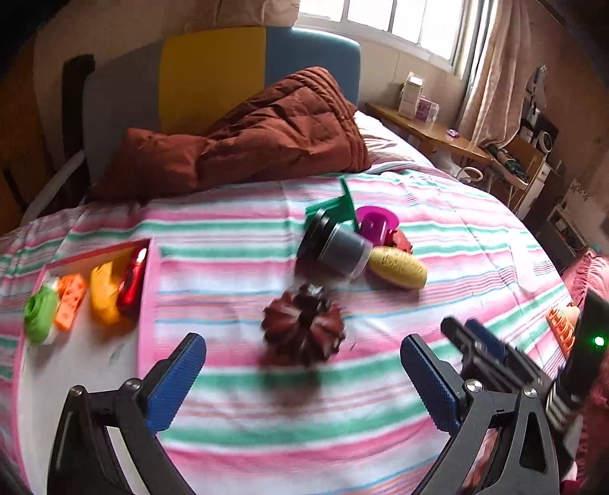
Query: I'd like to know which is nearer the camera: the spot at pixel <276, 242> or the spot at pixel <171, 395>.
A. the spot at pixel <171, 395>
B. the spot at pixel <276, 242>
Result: A. the spot at pixel <171, 395>
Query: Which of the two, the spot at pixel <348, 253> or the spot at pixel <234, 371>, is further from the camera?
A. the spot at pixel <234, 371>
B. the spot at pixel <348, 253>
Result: B. the spot at pixel <348, 253>
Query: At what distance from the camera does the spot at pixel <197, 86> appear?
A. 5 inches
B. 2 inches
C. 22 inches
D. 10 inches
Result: C. 22 inches
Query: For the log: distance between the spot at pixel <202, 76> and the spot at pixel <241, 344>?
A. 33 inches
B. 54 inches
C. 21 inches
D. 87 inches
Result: A. 33 inches
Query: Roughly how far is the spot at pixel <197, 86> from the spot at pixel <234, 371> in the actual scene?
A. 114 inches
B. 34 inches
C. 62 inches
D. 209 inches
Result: B. 34 inches
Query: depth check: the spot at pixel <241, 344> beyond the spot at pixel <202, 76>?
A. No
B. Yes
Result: A. No
